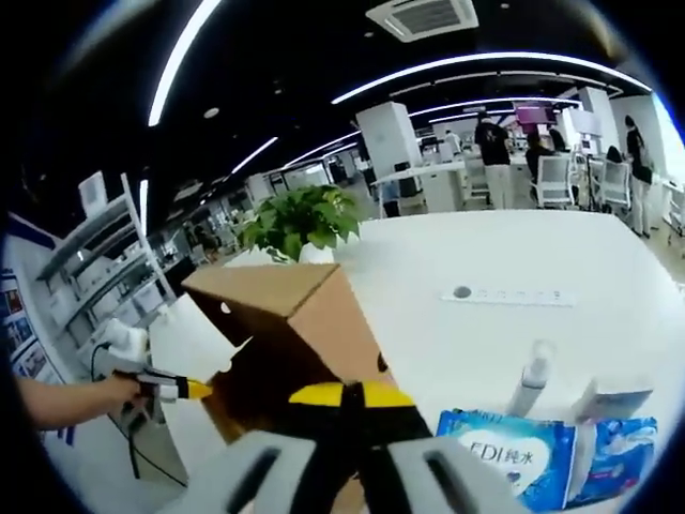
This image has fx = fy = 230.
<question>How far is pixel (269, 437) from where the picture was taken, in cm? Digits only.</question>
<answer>5.6</answer>
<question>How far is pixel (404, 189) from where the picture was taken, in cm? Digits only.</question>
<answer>428.7</answer>
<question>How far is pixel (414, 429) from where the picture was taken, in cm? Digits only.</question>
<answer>6.5</answer>
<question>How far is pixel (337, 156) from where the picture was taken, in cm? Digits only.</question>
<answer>567.7</answer>
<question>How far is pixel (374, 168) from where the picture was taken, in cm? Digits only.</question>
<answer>530.0</answer>
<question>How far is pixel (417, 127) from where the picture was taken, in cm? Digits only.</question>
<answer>526.4</answer>
